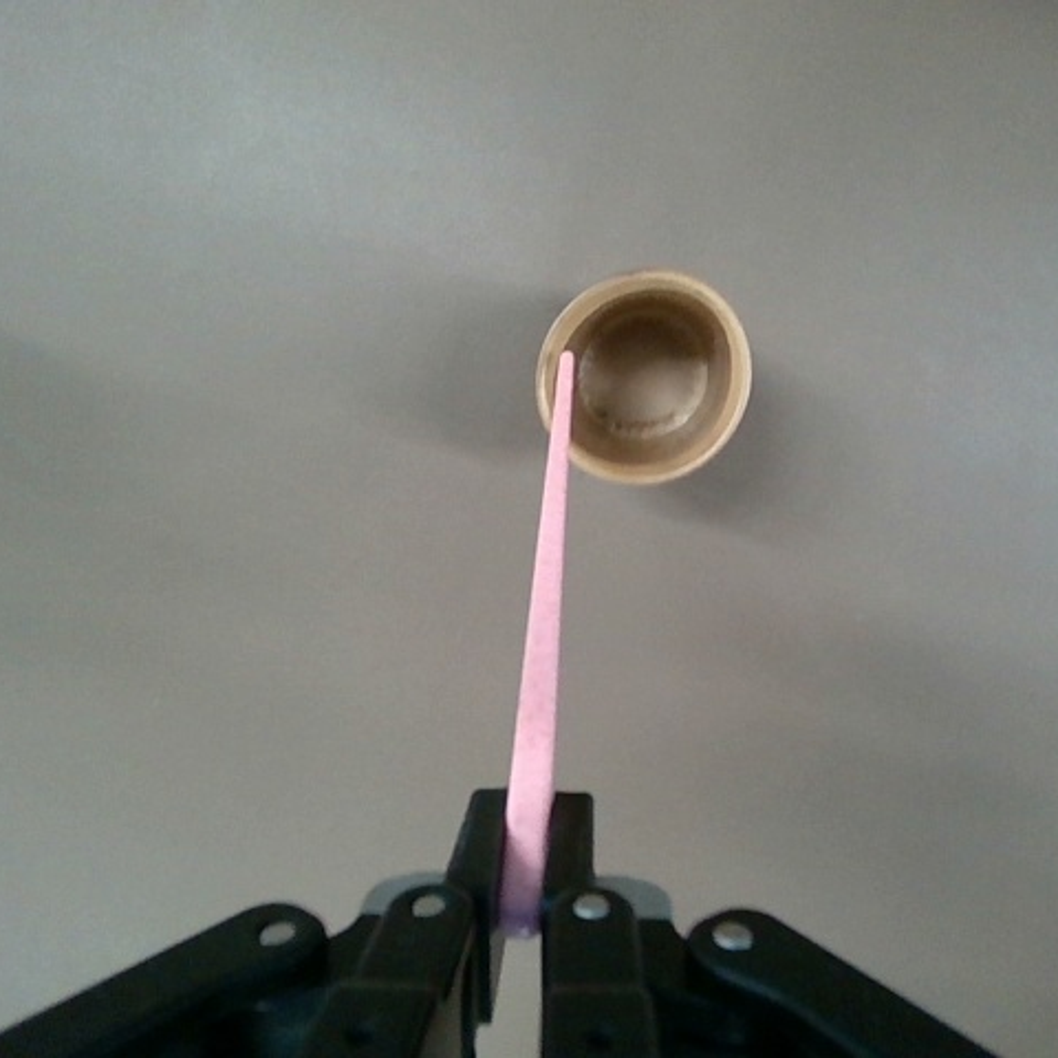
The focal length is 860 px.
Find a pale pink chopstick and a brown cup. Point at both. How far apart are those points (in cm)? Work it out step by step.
Pale pink chopstick: at (534, 737), depth: about 15.6 cm
Brown cup: at (657, 342), depth: about 39.2 cm
Offset in the image plane: about 13.1 cm
Depth offset = 39.2 - 15.6 = 23.6 cm
Distance = sqrt(offset in the image plane^2 + depth offset^2) = sqrt(13.1^2 + 23.6^2) = 27.0 cm
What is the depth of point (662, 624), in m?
0.473
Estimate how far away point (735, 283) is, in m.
0.436
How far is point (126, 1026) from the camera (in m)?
0.093
